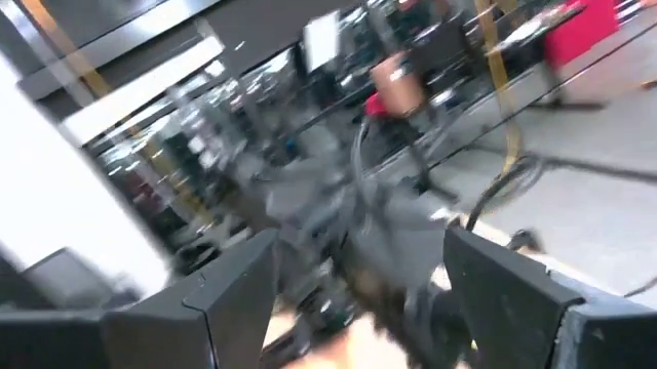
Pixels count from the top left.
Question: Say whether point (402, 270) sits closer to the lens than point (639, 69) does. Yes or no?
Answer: Yes

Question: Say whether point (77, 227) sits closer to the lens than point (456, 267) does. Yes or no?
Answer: No

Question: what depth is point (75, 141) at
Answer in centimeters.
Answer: Around 319cm

